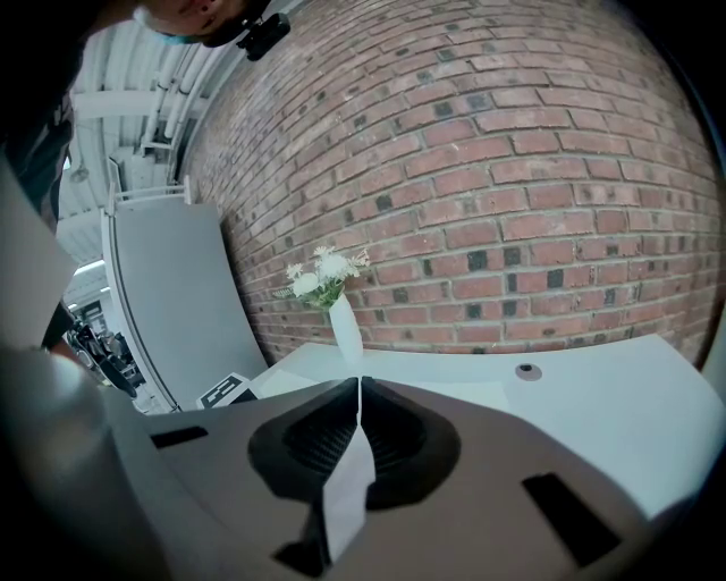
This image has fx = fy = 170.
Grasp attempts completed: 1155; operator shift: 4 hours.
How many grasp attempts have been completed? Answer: A total of 1155 grasp attempts have been completed.
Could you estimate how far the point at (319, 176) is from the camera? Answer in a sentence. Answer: The range from the camera to the point at (319, 176) is 43.6cm.
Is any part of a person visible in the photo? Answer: Yes, part of a person is visible.
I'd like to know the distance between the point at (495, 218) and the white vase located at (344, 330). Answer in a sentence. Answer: distance from the point at (495, 218) to the white vase located at (344, 330) is roughly 45.3cm
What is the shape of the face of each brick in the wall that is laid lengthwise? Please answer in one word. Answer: Rectangular
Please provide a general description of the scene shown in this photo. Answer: The photo is a wide-angle view from a gripper, whose dark fingers appear at the bottom over a white table. A white vase of pale flowers stands on the table in front of a red brick wall. To the left are a grey panel, part of a person, and a ceiling with exposed pipes.
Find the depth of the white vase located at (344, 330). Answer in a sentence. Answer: The scene depth at the white vase located at (344, 330) is 46.7cm.
